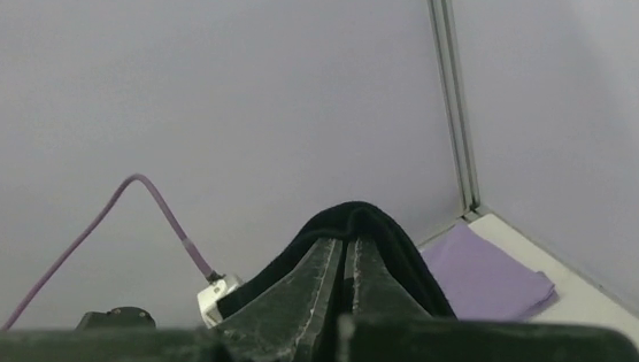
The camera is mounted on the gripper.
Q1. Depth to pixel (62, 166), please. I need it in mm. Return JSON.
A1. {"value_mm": 748}

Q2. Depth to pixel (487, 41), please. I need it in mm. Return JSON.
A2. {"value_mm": 790}

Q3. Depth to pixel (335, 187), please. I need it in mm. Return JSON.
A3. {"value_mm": 938}

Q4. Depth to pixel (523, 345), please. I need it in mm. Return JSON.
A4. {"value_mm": 33}

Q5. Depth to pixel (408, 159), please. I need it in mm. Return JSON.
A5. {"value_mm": 977}

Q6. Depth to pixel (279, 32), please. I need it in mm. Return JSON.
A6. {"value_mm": 782}

